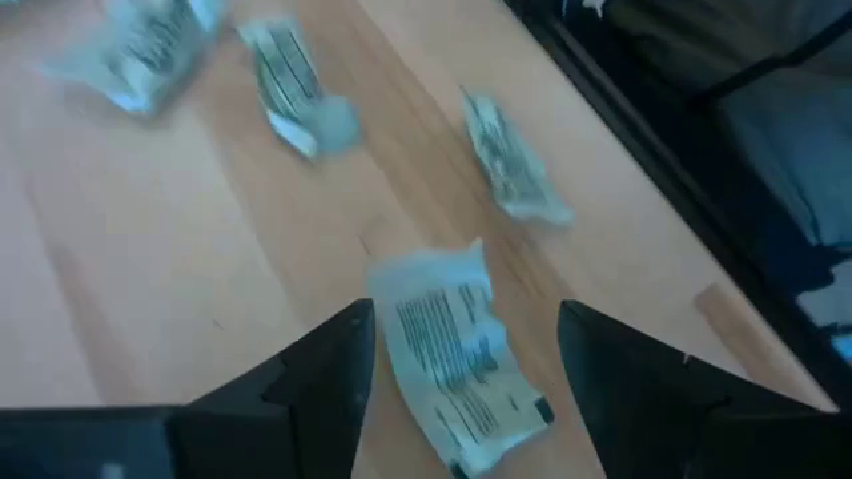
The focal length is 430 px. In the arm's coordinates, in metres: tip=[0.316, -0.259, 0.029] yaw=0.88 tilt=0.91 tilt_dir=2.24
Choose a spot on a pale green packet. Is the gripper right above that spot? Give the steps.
Pale green packet: at (312, 117)
Spot straight below the gripper: (463, 325)
Gap right in the image ≈ -0.047 m
Gap up in the image ≈ 0.062 m
Image right, in the arm's axes = (cos(yaw), sin(yaw)) = (cos(0.88), sin(0.88)) = (0.637, 0.771)
Image up, in the arm's axes = (-sin(yaw), cos(yaw)) = (-0.771, 0.637)
Move = gap right · image right + gap up · image up = -0.047 · (0.637, 0.771) + 0.062 · (-0.771, 0.637) = (-0.078, 0.003) m
New position = tip + move = (0.316, -0.259) + (-0.078, 0.003) = (0.238, -0.256) m
Length of the move = √((-0.078)² + 0.003²) = 0.078 m
Lined up (within 0.02 m)? 0.078 ≥ 0.02, so no
